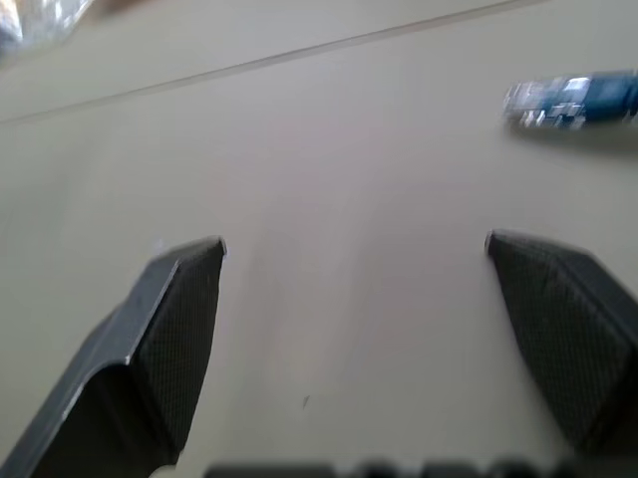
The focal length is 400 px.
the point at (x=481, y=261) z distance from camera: 10.4 cm
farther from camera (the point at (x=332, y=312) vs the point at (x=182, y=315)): the point at (x=332, y=312)
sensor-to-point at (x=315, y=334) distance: 10.8 cm
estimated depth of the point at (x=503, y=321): 9.4 cm
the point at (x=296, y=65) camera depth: 18.9 cm
